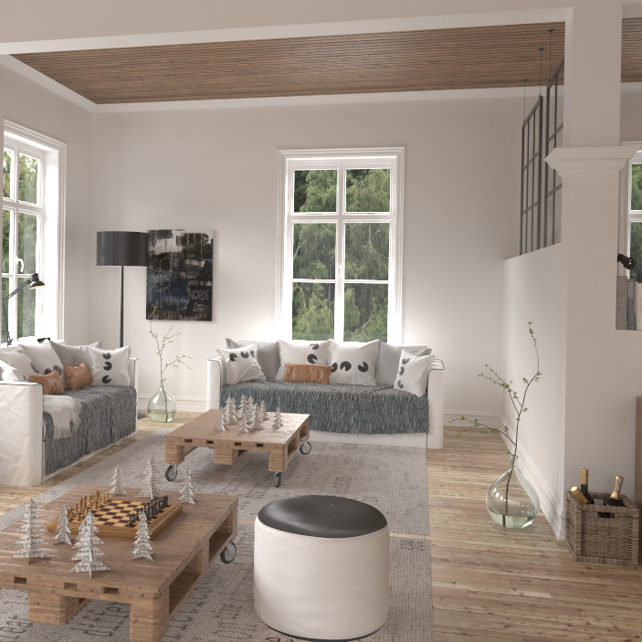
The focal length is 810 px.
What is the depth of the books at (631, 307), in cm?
417.0
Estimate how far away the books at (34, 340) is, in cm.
725.9
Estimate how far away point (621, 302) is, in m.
4.159
